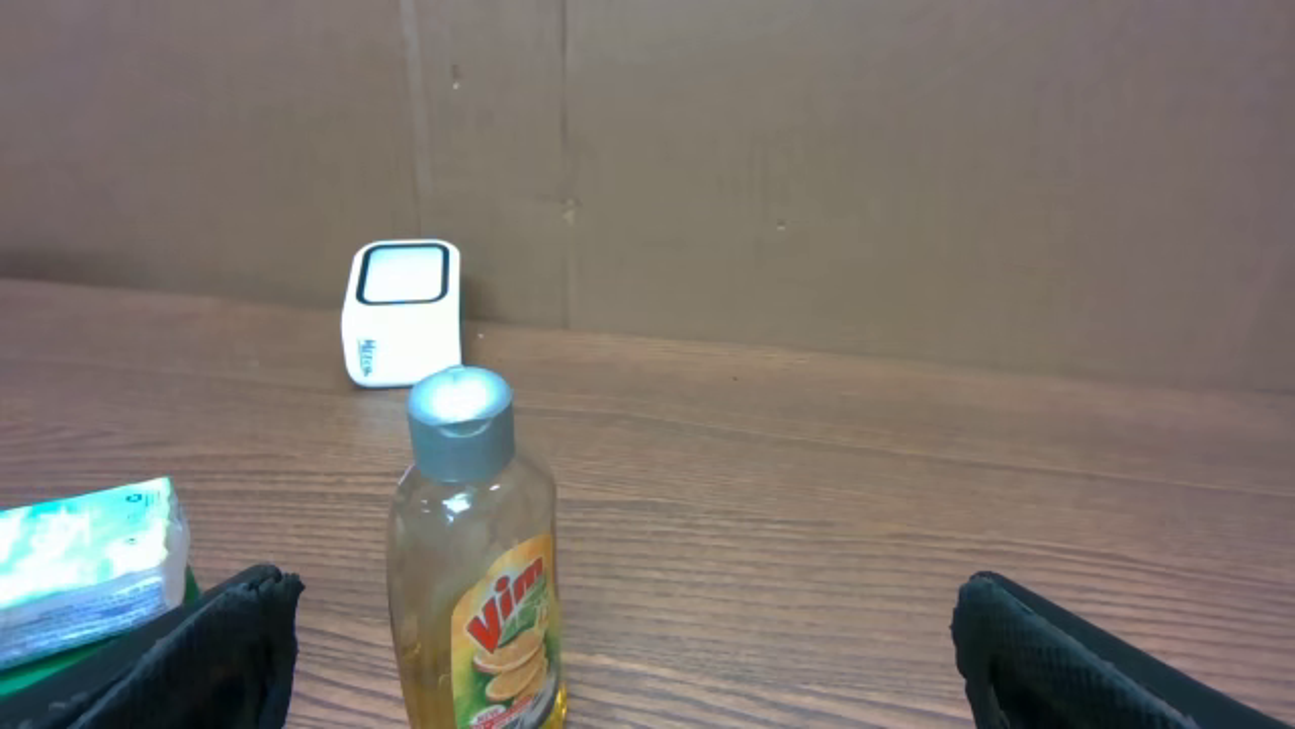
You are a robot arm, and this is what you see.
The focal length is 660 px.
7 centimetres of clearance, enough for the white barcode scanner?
No
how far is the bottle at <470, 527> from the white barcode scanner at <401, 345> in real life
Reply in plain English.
That's roughly 35.0 centimetres.
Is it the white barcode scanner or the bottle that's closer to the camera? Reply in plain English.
The bottle is the nearer one.
